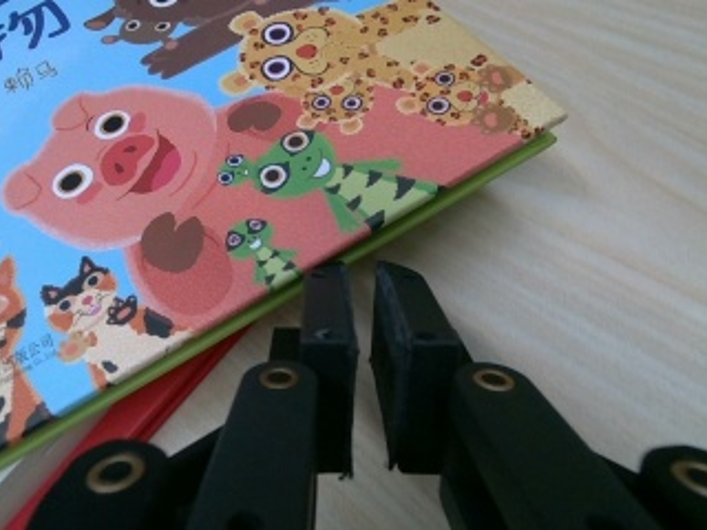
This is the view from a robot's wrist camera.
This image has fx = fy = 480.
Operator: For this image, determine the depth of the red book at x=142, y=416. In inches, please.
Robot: I'd say 3 in.
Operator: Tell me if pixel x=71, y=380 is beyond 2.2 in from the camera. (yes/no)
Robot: yes
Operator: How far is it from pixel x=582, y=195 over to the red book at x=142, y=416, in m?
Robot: Approximately 0.13 m.
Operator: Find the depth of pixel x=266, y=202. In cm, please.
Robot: The camera is 9 cm from pixel x=266, y=202.
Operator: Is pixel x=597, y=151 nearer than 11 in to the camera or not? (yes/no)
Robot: yes
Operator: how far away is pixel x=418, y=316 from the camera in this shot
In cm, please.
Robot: About 7 cm.
